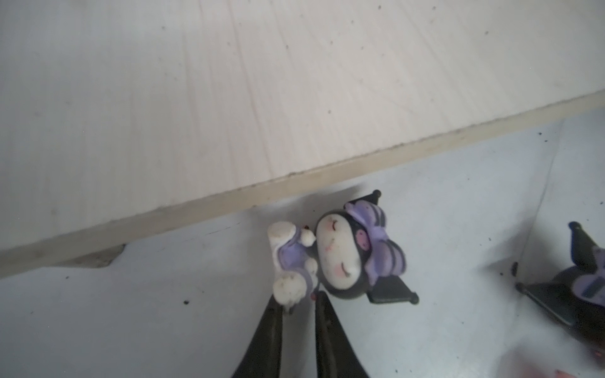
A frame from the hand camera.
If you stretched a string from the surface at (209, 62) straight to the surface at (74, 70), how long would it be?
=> 0.039 m.
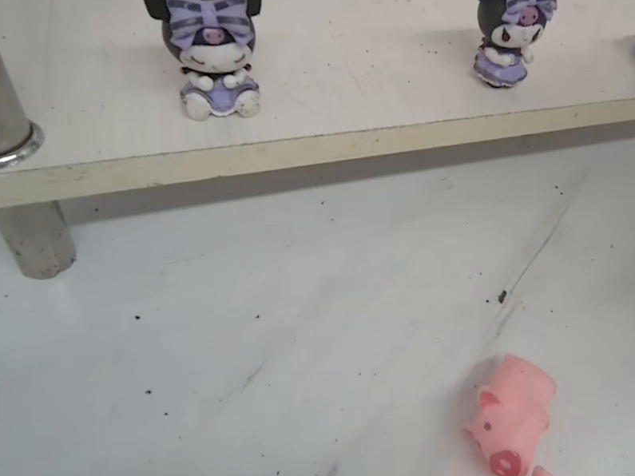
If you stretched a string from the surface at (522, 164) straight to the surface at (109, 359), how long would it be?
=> 0.259 m.
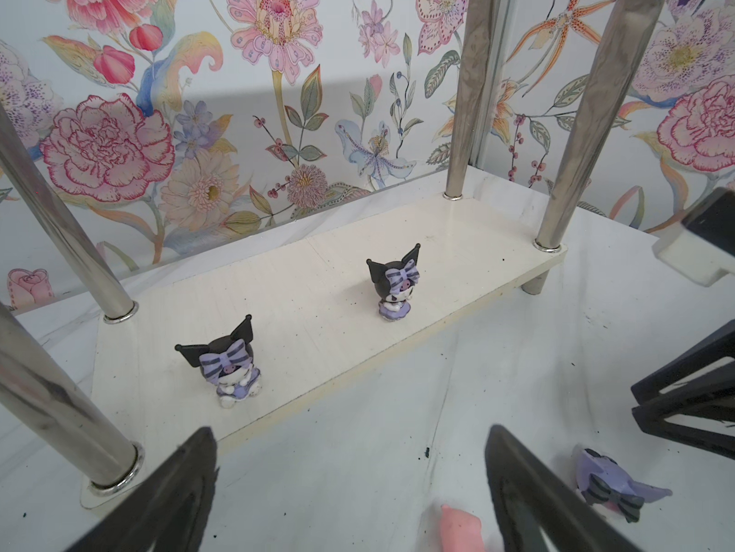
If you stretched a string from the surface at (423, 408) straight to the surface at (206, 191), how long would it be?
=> 0.462 m.
